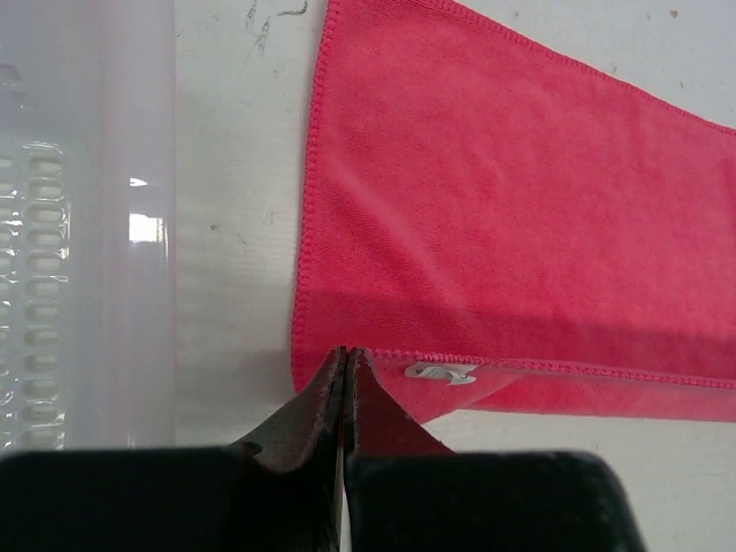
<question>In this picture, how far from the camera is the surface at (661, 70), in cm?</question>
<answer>29 centimeters.</answer>
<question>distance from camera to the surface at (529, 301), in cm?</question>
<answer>24 centimeters.</answer>
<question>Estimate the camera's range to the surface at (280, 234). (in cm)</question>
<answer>20 centimeters.</answer>
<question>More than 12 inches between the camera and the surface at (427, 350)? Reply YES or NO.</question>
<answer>NO.</answer>
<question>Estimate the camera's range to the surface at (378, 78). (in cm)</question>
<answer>22 centimeters.</answer>
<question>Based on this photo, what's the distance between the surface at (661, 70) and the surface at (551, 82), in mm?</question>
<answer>94 millimeters.</answer>
